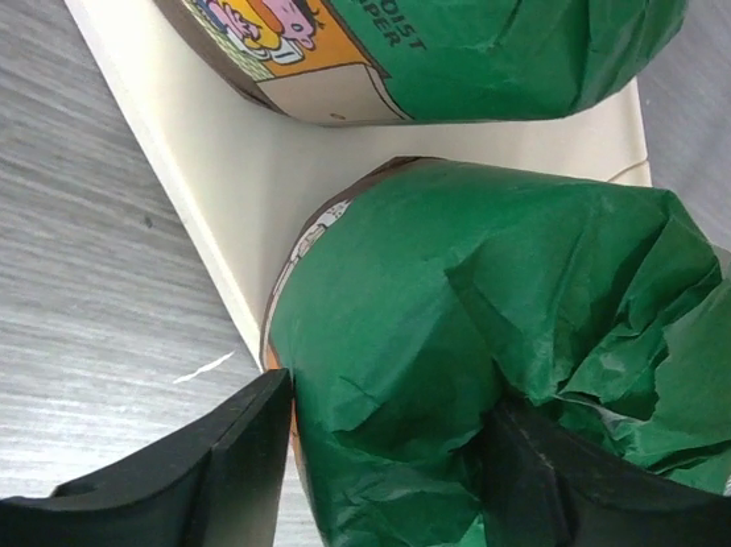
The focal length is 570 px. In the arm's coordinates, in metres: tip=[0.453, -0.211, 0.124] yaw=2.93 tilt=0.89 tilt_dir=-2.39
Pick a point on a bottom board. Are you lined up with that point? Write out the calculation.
Bottom board: at (224, 172)
Spot straight below the gripper: (243, 329)
Offset right in the image ≈ -0.011 m
Offset up in the image ≈ 0.059 m
Image right, in the arm's axes = (cos(yaw), sin(yaw)) = (cos(2.93), sin(2.93)) = (-0.978, 0.210)
Image up, in the arm's axes = (-sin(yaw), cos(yaw)) = (-0.210, -0.978)
Move = offset right · image right + offset up · image up = -0.011 · (-0.978, 0.210) + 0.059 · (-0.210, -0.978) = (-0.002, -0.060) m
Goal = tip + move = (0.453, -0.211) + (-0.002, -0.060) = (0.451, -0.271) m
Length of the move = √((-0.002)² + (-0.060)²) = 0.060 m
Lined up (within 0.02 m)? 0.060 ≥ 0.02, so no
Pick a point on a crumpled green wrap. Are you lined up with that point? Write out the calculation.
Crumpled green wrap: at (490, 369)
Spot straight below the gripper: (243, 329)
Offset right in the image ≈ 0.002 m
Offset up in the image ≈ 0.014 m (measured parallel to the ground, though from here the point appears below the landing spot)
Image right, in the arm's axes = (cos(yaw), sin(yaw)) = (cos(2.93), sin(2.93)) = (-0.978, 0.210)
Image up, in the arm's axes = (-sin(yaw), cos(yaw)) = (-0.210, -0.978)
Move = offset right · image right + offset up · image up = 0.002 · (-0.978, 0.210) + 0.014 · (-0.210, -0.978) = (-0.005, -0.013) m
Goal = tip + move = (0.453, -0.211) + (-0.005, -0.013) = (0.448, -0.224) m
Length of the move = √((-0.005)² + (-0.013)²) = 0.014 m
Lined up (within 0.02 m)? 0.014 < 0.02, so yes
